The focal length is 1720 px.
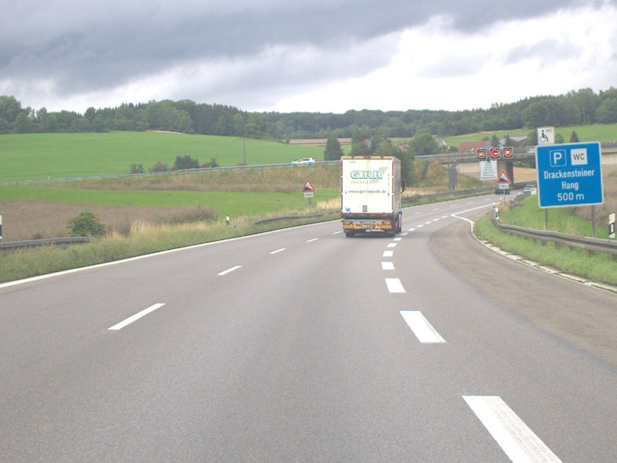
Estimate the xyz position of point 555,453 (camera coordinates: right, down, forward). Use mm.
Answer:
(1569, 1400, 10904)

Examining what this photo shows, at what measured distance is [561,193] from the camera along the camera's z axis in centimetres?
6589

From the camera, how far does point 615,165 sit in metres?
65.7

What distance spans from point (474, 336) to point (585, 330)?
1781 millimetres

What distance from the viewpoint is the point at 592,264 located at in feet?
130

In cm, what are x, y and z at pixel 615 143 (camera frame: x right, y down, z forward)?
(1179, -334, 6574)

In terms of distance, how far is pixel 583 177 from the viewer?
65.8 metres

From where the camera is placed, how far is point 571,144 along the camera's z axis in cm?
6581

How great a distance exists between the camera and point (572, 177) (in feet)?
216

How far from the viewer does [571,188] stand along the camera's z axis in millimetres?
65849

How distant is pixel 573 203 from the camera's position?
65.9m

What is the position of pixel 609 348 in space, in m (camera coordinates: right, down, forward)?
(3.28, 1.27, 18.69)

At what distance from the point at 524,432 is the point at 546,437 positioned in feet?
1.33

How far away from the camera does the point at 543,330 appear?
70.5ft

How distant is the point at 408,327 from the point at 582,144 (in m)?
45.0
